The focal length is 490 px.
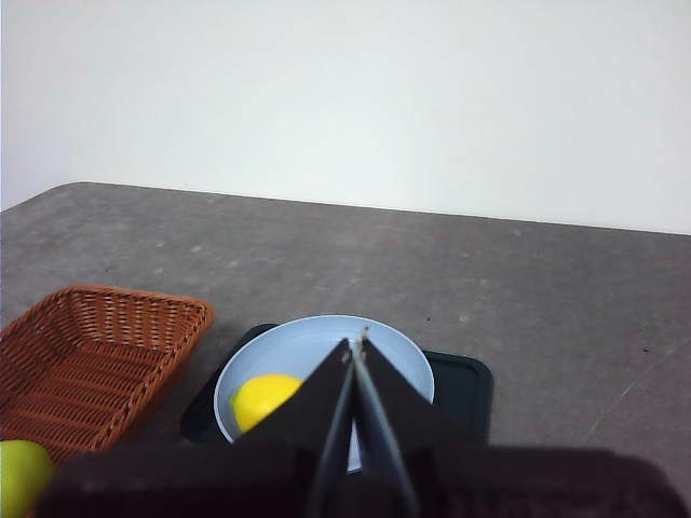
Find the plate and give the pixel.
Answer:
(401, 360)

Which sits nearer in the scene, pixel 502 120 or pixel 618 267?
pixel 618 267

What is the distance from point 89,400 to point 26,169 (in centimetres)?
76.3

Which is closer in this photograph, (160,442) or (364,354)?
(364,354)

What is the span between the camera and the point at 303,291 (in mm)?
627

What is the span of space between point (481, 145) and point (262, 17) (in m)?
0.384

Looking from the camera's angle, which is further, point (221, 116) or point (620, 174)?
point (221, 116)

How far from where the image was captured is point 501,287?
0.622 m

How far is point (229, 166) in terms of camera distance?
88.5 cm

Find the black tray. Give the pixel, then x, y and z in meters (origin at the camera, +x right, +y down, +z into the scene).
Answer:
(458, 379), at (0.103, 0.120, 0.480)

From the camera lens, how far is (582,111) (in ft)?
2.239

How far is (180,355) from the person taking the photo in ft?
1.441

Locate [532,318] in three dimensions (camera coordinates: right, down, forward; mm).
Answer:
(207, 71, 565)

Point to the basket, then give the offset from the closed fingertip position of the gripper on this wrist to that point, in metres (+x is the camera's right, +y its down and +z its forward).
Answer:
[86, 344], offset (-0.293, 0.066, 0.412)

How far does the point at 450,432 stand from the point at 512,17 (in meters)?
0.694

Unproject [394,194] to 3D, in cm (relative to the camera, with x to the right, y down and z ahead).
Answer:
(6.9, -10.7, 82.4)

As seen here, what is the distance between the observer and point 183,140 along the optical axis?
88.6 cm

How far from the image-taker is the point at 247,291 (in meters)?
0.631

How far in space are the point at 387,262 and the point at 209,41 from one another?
461mm

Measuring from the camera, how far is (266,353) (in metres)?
0.495
